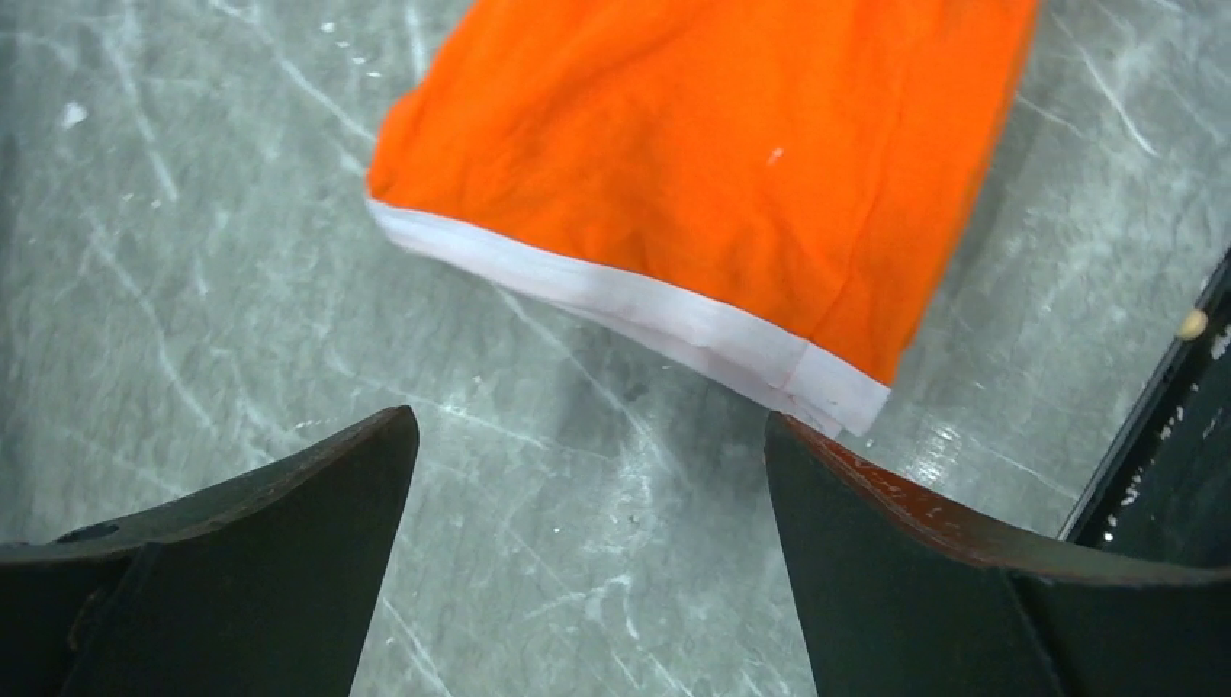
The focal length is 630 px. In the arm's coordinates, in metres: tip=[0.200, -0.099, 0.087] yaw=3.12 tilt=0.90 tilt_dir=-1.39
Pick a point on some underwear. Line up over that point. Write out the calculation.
Underwear: pixel (694, 166)
Spot straight below the gripper: (652, 398)
Offset right in the picture ≈ 0.016 m
Offset up in the picture ≈ 0.078 m
Picture right, in the arm's axes = (cos(yaw), sin(yaw)) = (cos(3.12), sin(3.12)) = (-1.000, 0.022)
Picture up, in the arm's axes = (-sin(yaw), cos(yaw)) = (-0.022, -1.000)
Move = offset right × picture right + offset up × picture up = 0.016 × (-1.000, 0.022) + 0.078 × (-0.022, -1.000) = (-0.018, -0.078) m
New position = tip + move = (0.200, -0.099) + (-0.018, -0.078) = (0.182, -0.177) m
Length of the move = √((-0.018)² + (-0.078)²) = 0.080 m
Lined up to begin with (within 0.02 m)? 0.080 ≥ 0.02, so no
